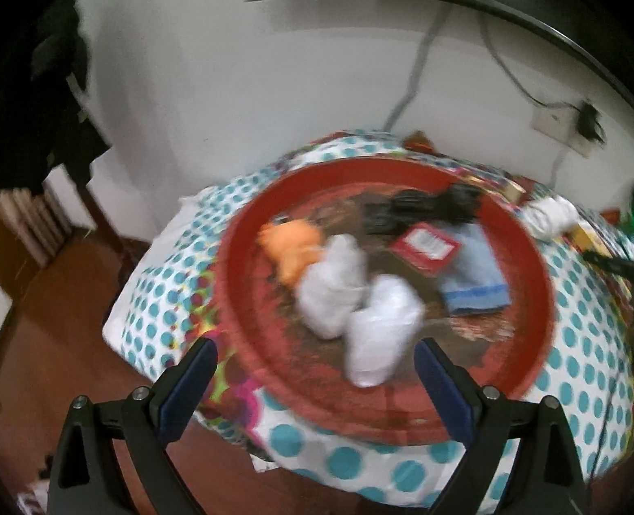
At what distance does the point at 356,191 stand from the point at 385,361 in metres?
0.245

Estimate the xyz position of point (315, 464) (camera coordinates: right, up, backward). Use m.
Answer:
(-0.001, -0.137, -0.126)

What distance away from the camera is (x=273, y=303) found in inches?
8.52

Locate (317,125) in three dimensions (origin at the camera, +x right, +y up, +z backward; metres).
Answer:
(0.002, 0.279, -0.478)

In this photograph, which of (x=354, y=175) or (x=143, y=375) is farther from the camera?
(x=143, y=375)

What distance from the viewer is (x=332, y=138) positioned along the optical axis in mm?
408

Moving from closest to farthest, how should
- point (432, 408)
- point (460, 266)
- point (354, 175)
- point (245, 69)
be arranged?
1. point (432, 408)
2. point (460, 266)
3. point (354, 175)
4. point (245, 69)

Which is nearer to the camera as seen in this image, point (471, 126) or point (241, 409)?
point (241, 409)

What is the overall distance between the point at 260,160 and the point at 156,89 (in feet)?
1.303

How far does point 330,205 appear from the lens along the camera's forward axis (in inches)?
12.20

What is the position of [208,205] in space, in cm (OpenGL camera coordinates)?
(-27.3, 13.4, -58.5)

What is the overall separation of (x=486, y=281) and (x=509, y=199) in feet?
0.800

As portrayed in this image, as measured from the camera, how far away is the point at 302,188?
1.034 feet

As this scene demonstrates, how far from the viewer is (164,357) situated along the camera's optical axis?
0.313 metres

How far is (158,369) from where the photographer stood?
0.994ft

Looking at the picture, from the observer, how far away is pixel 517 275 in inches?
8.45

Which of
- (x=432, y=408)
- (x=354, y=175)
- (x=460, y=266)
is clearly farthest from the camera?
(x=354, y=175)

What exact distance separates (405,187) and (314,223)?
150 millimetres

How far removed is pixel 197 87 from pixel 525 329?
0.747 m

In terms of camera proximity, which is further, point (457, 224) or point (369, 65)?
point (369, 65)

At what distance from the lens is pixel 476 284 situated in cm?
18.9

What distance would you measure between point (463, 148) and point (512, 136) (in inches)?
4.53

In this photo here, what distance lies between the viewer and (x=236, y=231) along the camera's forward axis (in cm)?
23.4
